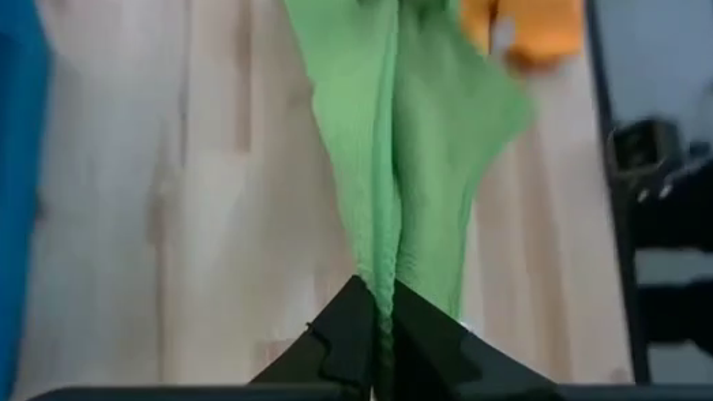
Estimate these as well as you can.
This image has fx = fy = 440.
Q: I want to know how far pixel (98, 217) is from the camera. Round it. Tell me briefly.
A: Measured from the camera, pixel (98, 217) is 10 in away.
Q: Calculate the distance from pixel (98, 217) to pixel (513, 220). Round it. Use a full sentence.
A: A straight line from pixel (98, 217) to pixel (513, 220) would be 12 in long.
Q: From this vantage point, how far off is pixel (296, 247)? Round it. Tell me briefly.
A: The depth at pixel (296, 247) is 12 in.
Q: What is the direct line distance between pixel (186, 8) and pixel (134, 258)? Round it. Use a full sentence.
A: Pixel (134, 258) lies at a distance from pixel (186, 8) of about 7 in.
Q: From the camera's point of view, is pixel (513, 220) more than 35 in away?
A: No
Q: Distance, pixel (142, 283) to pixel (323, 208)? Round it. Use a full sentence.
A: The segment joining pixel (142, 283) and pixel (323, 208) has a length of 5 in.
